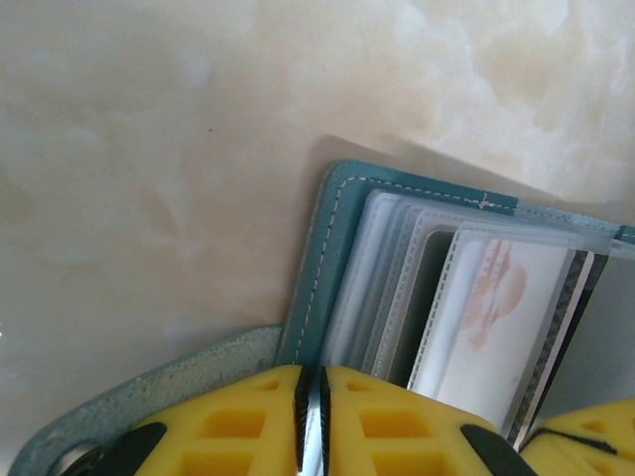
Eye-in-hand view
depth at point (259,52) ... 7.0 cm
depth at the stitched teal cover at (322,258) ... 8.3 cm
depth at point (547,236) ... 9.6 cm
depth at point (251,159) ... 7.6 cm
